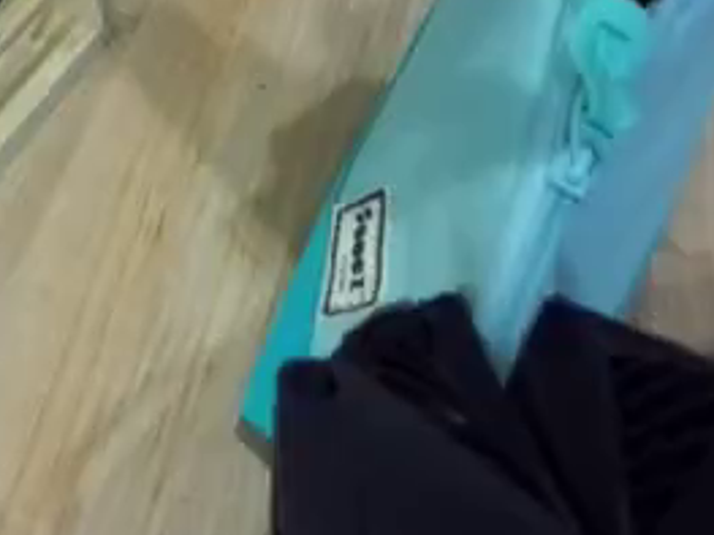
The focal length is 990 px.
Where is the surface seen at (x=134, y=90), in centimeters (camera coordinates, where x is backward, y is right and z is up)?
(-32.9, -7.6, 6.0)

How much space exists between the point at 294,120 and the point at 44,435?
0.132m

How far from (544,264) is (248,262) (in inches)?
4.66

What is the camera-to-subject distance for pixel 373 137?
0.257 metres

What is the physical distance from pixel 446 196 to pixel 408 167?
1.8 centimetres

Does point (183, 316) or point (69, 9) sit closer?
point (183, 316)

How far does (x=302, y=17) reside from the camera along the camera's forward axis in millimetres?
353

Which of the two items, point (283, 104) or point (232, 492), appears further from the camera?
point (283, 104)

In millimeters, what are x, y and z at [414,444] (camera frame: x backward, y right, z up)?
(-135, 7, -24)

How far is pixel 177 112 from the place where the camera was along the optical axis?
32.6 cm

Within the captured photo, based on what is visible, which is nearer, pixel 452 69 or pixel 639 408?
pixel 639 408

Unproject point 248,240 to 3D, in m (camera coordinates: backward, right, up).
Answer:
(-0.301, -0.034, 0.008)

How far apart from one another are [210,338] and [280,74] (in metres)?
0.104

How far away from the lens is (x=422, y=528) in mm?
120

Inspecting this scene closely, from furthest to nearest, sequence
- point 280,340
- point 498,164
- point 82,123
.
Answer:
point 82,123, point 280,340, point 498,164

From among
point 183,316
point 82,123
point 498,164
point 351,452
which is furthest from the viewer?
point 82,123

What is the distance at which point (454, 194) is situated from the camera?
0.713 ft

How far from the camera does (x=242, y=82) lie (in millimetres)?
335

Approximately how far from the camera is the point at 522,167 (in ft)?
0.678

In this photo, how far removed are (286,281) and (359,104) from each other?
0.074 meters

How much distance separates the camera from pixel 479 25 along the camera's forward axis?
237 mm

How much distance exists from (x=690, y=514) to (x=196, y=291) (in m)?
0.187

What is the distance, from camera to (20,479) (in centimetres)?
25.5
